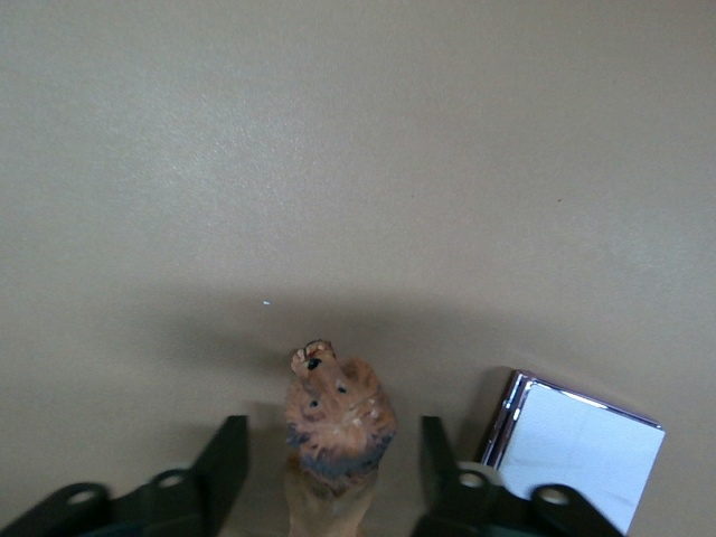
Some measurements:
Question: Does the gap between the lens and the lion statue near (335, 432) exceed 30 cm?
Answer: Nope.

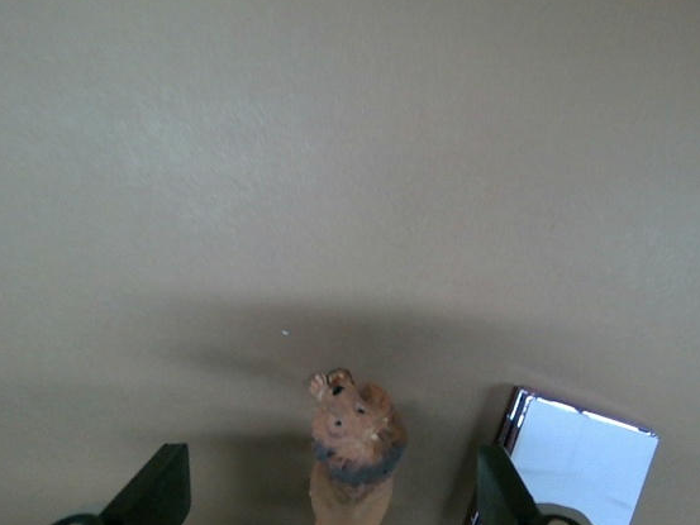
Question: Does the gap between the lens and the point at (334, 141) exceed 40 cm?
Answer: Nope.

